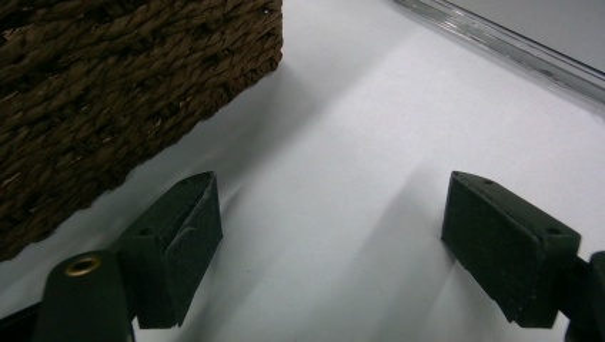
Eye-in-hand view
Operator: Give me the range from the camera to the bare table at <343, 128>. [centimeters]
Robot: Approx. 12.3 cm
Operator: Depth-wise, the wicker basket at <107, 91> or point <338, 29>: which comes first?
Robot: The wicker basket at <107, 91>
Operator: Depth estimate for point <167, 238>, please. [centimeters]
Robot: Approx. 6.3 cm
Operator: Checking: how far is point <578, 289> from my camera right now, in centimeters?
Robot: Approx. 5.5 cm
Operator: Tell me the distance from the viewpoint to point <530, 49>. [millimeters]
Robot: Approx. 139 mm
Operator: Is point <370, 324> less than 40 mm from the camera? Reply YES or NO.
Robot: NO
